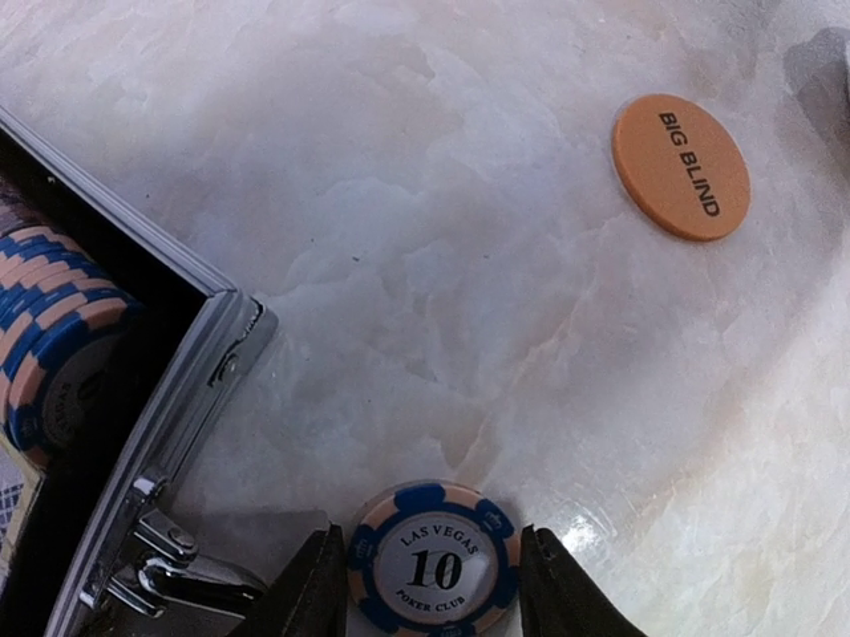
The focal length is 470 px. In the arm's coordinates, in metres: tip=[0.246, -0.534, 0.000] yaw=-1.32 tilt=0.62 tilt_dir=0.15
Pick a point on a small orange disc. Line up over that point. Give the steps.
Small orange disc: at (680, 165)
Where the gripper would land: (432, 551)
Error right in the image ≈ 0.074 m
Error up in the image ≈ 0.096 m
Image right, in the arm's axes = (cos(yaw), sin(yaw)) = (cos(-1.32), sin(-1.32)) = (0.248, -0.969)
Image up, in the arm's axes = (-sin(yaw), cos(yaw)) = (0.969, 0.248)
Move = error right × image right + error up × image up = 0.074 × (0.248, -0.969) + 0.096 × (0.969, 0.248) = (0.111, -0.048) m
Target = tip + move = (0.246, -0.534) + (0.111, -0.048) = (0.357, -0.582) m
Length of the move = √(0.111² + (-0.048)²) = 0.121 m
Already lined up (within 0.02 m)? 0.121 ≥ 0.02, so no
